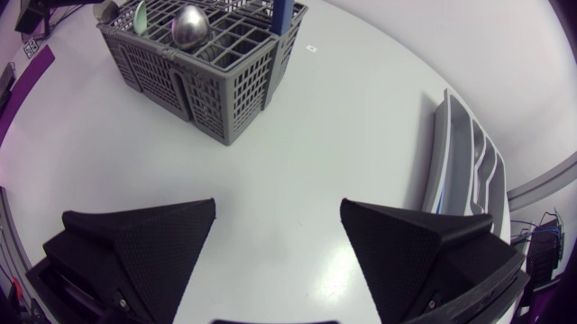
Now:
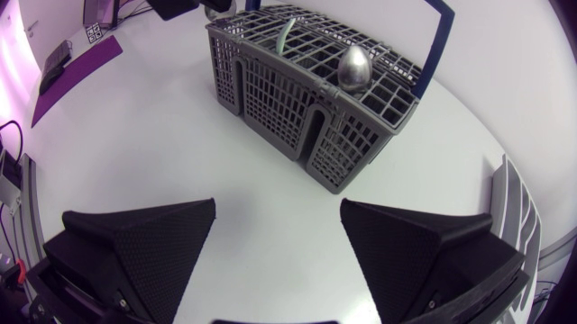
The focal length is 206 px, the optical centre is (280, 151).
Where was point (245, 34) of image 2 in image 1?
[123, 22]
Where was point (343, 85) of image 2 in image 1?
[182, 45]
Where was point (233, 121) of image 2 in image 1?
[140, 97]
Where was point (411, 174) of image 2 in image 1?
[320, 115]
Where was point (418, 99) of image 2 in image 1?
[276, 35]
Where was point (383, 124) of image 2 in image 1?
[214, 71]
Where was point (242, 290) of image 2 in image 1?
hidden
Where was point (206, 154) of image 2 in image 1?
[119, 133]
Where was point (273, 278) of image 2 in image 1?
hidden
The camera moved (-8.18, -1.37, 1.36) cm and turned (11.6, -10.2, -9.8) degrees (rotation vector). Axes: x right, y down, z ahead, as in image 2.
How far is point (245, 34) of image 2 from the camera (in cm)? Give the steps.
Match in image 1: (123, 22)
Lens distortion: too large to triangulate
Estimated depth ≈ 17.5 cm
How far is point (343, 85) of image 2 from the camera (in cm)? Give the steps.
Match in image 1: (182, 45)
Lens distortion: too large to triangulate
Estimated depth ≈ 13.3 cm
